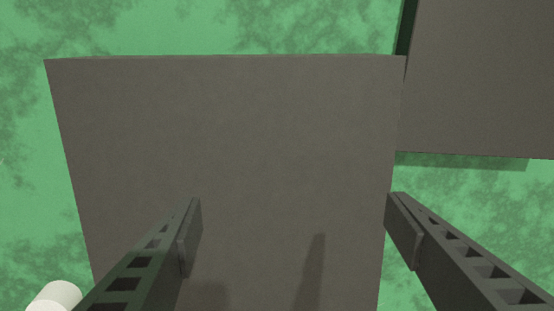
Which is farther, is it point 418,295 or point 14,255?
point 418,295

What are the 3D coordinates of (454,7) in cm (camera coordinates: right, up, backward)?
(11.1, 9.3, -20.4)

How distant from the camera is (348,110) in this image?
180 mm

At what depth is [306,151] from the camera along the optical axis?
0.19m

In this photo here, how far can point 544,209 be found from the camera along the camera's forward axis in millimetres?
284

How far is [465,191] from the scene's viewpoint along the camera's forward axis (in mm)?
272

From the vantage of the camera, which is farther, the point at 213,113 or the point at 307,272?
the point at 307,272

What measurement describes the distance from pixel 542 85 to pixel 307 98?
174 millimetres

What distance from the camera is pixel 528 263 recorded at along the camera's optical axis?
0.30 metres

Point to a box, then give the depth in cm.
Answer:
(248,164), 18.6 cm

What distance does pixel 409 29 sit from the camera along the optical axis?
0.690 feet

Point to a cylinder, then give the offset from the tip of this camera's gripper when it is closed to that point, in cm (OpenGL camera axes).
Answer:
(56, 297), offset (-17.8, -8.9, -12.7)

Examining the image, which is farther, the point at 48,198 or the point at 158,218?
the point at 48,198

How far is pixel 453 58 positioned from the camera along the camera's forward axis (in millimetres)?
214

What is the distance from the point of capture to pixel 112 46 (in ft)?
0.71

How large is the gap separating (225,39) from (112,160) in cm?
10.6

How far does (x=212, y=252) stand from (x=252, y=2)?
164 mm

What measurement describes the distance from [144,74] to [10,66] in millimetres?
120

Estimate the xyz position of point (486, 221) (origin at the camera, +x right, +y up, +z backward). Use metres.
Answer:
(0.182, -0.058, -0.283)
